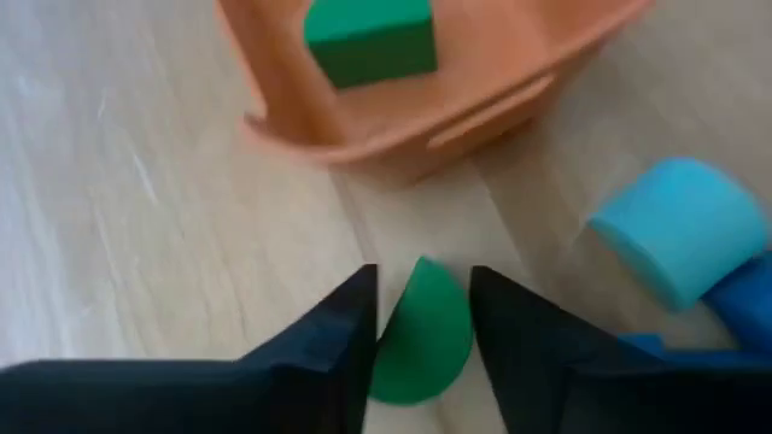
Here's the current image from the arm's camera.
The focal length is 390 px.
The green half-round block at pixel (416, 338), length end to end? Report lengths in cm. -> It's 3.6 centimeters long.
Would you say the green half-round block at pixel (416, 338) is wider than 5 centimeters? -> nope
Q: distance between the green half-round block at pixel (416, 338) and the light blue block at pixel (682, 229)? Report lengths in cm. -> Around 7.6 centimeters.
